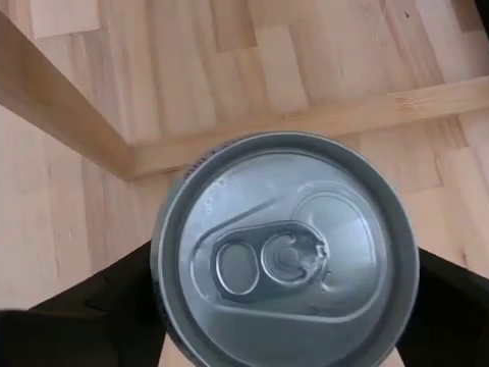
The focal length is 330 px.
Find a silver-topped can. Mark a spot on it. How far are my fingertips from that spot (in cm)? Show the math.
Where the fingertips would meet: pixel (277, 240), depth ~ 10.9 cm
Silver-topped can: pixel (285, 251), depth ~ 7.6 cm
Ahead = object depth - fingertip depth = 7.6 - 10.9 = -3.3 cm
Right of the fingertips ~ -0.1 cm
Down from the fingertips ~ -0.3 cm
Straight-line distance = sqrt(ahead**2 + right**2 + down**2) = sqrt((-3.3)**2 + (-0.1)**2 + (-0.3)**2) = 3.3 cm
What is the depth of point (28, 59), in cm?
8.7
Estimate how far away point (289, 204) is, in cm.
7.8
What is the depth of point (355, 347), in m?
0.072
